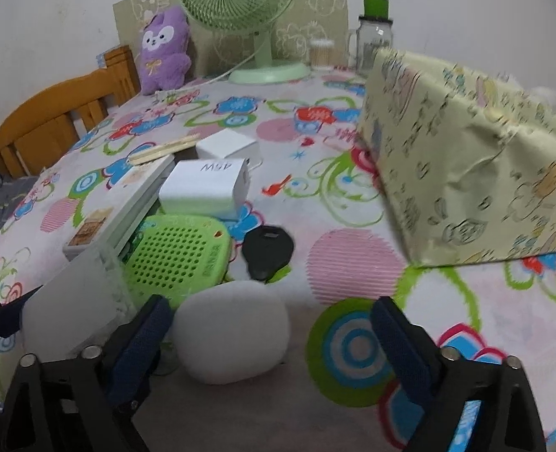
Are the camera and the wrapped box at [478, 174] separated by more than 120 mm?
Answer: No.
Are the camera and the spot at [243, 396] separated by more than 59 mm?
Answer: Yes.
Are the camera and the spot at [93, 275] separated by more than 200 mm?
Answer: No.
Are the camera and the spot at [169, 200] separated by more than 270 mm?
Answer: No.
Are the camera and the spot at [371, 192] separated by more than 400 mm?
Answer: No.
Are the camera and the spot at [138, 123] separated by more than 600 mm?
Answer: No.
